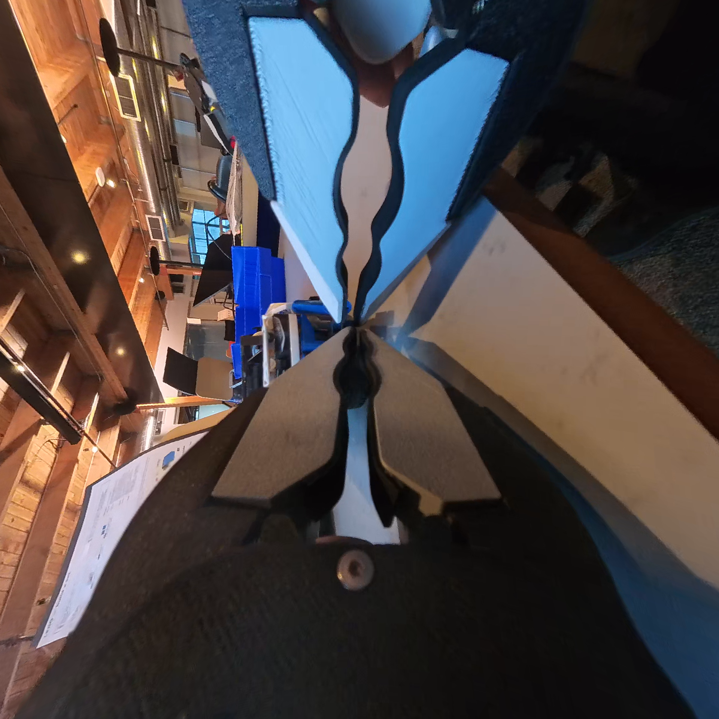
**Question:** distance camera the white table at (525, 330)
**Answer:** approx. 9.1 centimeters

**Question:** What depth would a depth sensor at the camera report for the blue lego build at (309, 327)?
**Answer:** approx. 16.3 centimeters

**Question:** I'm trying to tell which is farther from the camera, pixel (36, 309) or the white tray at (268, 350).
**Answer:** pixel (36, 309)

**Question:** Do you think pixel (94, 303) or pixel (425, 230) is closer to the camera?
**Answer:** pixel (425, 230)

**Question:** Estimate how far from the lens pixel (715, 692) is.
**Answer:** approx. 5.4 centimeters

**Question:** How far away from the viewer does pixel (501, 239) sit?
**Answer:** approx. 9.9 centimeters

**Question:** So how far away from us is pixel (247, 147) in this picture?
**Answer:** approx. 8.8 centimeters

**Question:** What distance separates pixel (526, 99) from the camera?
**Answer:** approx. 8.0 centimeters

